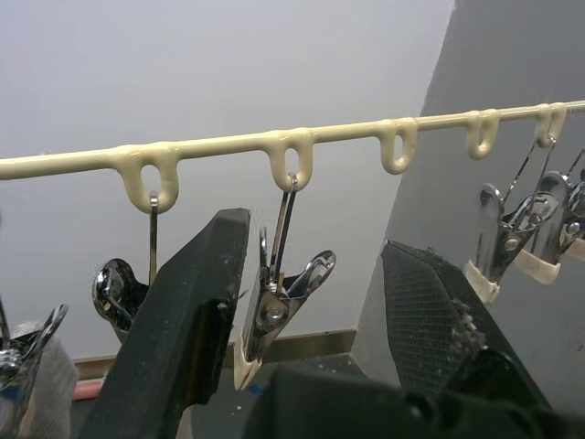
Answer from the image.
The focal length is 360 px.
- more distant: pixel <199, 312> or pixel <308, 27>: pixel <308, 27>
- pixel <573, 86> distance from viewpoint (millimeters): 541
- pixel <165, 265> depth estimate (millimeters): 76
